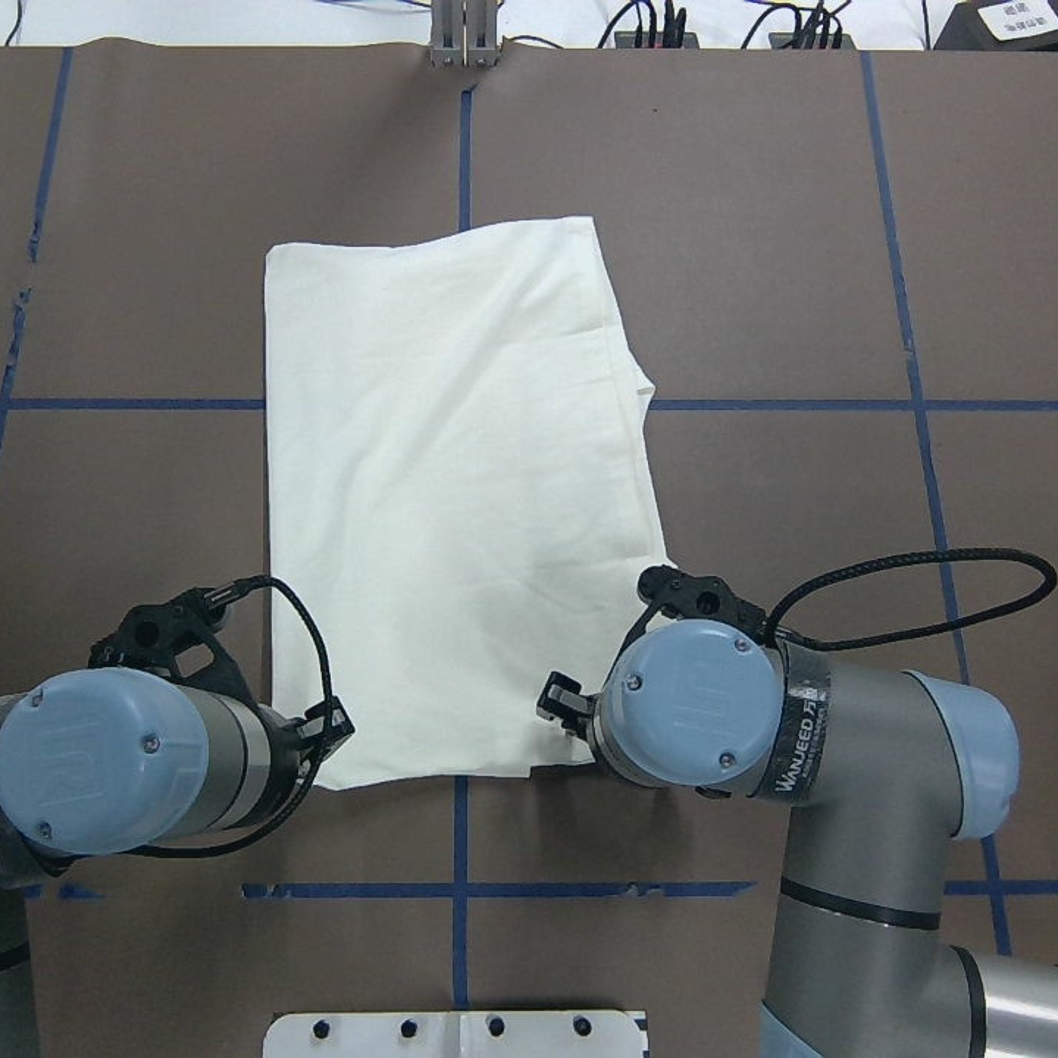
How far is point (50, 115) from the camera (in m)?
1.008
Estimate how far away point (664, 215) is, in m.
0.973
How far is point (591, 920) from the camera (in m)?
0.751
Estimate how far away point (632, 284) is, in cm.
94.1
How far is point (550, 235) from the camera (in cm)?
94.8
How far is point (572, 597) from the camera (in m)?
0.833
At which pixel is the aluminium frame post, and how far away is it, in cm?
(463, 34), 99.3 cm
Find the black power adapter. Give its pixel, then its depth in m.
(964, 25), 1.128 m
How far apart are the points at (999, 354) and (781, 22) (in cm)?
51.6
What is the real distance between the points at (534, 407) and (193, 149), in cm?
42.8
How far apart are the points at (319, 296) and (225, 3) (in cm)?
51.8
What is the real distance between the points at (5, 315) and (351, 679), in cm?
47.4
